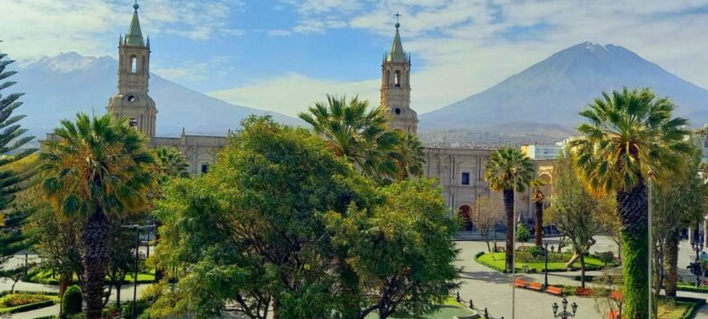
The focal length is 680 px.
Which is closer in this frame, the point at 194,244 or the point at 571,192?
the point at 194,244

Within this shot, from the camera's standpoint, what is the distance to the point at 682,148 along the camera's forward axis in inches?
808

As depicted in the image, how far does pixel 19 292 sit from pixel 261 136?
849 inches

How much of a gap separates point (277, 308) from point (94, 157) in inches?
297

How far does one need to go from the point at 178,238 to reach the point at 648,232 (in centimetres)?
1270

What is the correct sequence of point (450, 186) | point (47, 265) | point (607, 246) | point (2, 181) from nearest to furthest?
point (2, 181) < point (47, 265) < point (607, 246) < point (450, 186)

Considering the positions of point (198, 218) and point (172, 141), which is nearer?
point (198, 218)

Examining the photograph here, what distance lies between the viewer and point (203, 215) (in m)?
17.1

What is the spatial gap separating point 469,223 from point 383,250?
5380cm

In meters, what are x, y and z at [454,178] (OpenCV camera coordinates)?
(10.28, 1.95, 70.33)

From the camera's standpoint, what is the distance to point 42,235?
88.3ft

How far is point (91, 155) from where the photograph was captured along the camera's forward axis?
2013cm

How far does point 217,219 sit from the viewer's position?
1734cm

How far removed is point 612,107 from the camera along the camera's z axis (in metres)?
20.7

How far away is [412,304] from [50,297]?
73.0 ft

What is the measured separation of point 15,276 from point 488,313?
21751mm

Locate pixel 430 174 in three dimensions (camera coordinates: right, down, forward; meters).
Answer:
(7.79, 1.49, 70.37)

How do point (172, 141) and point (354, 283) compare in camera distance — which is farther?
point (172, 141)

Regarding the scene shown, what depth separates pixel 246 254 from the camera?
1795 cm

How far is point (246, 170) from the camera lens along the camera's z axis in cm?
1742

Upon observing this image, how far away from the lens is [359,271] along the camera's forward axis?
16.5 meters

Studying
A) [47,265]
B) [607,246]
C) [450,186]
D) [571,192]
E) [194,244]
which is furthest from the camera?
[450,186]

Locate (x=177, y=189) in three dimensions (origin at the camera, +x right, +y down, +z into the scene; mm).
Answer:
(-4608, 784, 17755)
